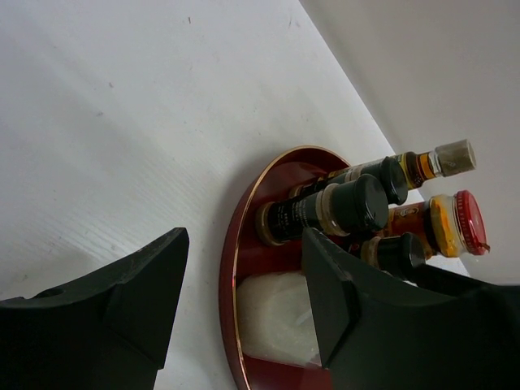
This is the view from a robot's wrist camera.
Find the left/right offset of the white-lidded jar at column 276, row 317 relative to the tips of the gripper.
Right 2.0 centimeters.
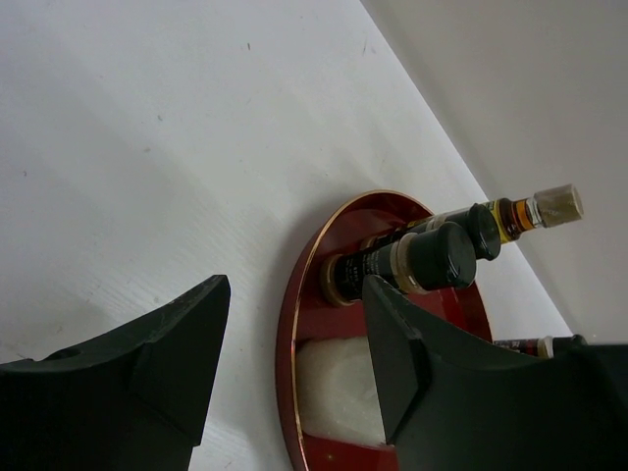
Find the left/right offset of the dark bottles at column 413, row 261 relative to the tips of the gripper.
Right 6.9 centimeters.
